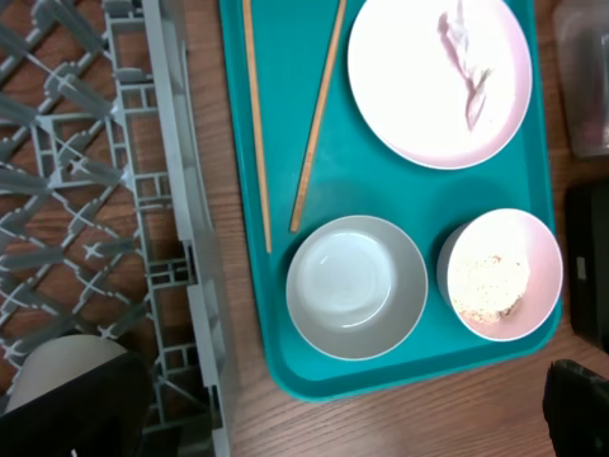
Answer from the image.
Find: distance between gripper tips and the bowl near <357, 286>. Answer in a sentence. Right now, the bowl near <357, 286> is 28.6 centimeters from the gripper tips.
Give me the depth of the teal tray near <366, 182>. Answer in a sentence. The photo places the teal tray at a depth of 38.7 centimeters.
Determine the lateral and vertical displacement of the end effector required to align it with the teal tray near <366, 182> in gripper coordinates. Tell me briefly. You'd move 1.6 centimeters right and 5.8 centimeters down.
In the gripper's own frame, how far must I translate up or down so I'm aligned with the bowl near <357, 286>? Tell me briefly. Move 14.2 centimeters down.
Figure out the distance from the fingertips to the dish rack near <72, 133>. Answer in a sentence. The dish rack near <72, 133> lies roughly 32.7 centimeters from the fingertips.
